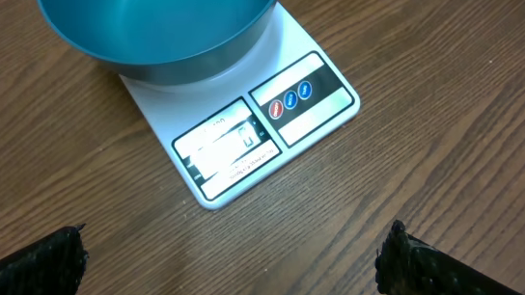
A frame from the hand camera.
### teleop here, will the rectangular display near [227, 147] fit between the pads at 200 millimetres open?
yep

### how far away is the rectangular display near [227, 147] from the camera in this shot
Roughly is fine. Say it as you would aloud.
two hundred forty-three millimetres

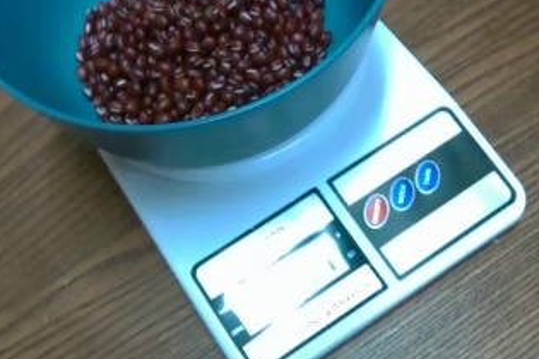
### how far away is the rectangular display near [290, 277] from the camera in this shot
Roughly is fine. Say it as you would aloud.
two hundred forty-four millimetres

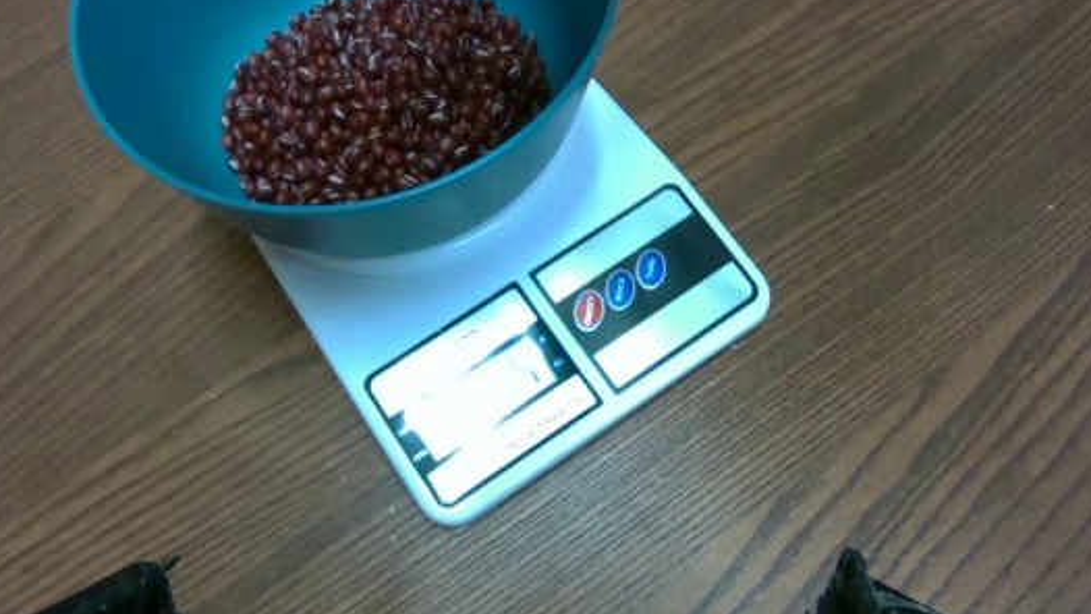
### how far away is the scale near [500, 339] from the camera in this shot
Roughly is fine. Say it as you would aloud.
two hundred forty-nine millimetres

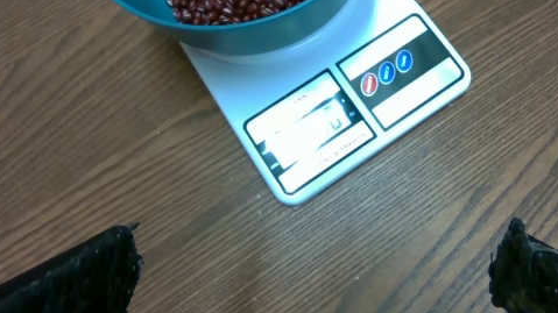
### how far away is the scale near [323, 98] from the camera in this shot
Roughly is fine. Say it as you would aloud.
two hundred forty-nine millimetres

